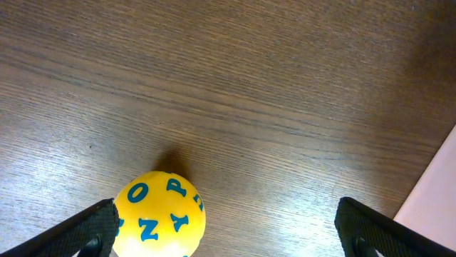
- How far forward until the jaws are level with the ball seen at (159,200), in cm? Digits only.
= 3.7
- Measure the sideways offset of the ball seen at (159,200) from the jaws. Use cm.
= left 4.2
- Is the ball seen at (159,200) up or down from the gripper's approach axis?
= down
